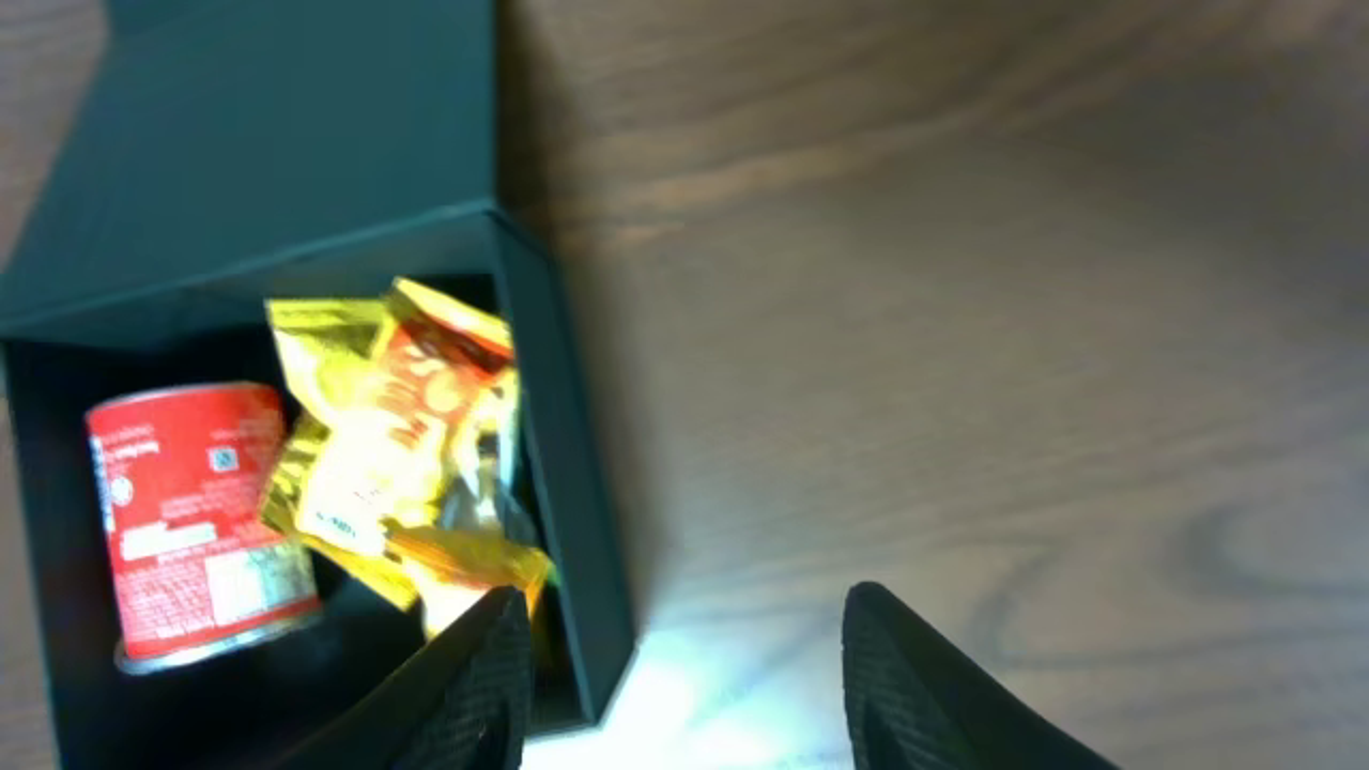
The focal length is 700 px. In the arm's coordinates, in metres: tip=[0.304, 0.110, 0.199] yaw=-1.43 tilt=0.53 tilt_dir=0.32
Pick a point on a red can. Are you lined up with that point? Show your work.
Red can: at (217, 591)
Spot straight below the gripper: (728, 507)
Gap right in the picture ≈ -0.185 m
Gap up in the picture ≈ -0.029 m
Picture right, in the arm's axes = (cos(yaw), sin(yaw)) = (cos(-1.43), sin(-1.43)) = (0.140, -0.990)
Picture up, in the arm's axes = (-sin(yaw), cos(yaw)) = (0.990, 0.140)
Move = gap right × picture right + gap up × picture up = -0.185 × (0.140, -0.990) + (-0.029) × (0.990, 0.140) = (-0.055, 0.179) m
Goal = tip + move = (0.304, 0.110) + (-0.055, 0.179) = (0.249, 0.289) m
Distance to move = √((-0.055)² + 0.179²) = 0.187 m
Lined up (within 0.02 m)? 0.187 ≥ 0.02, so no
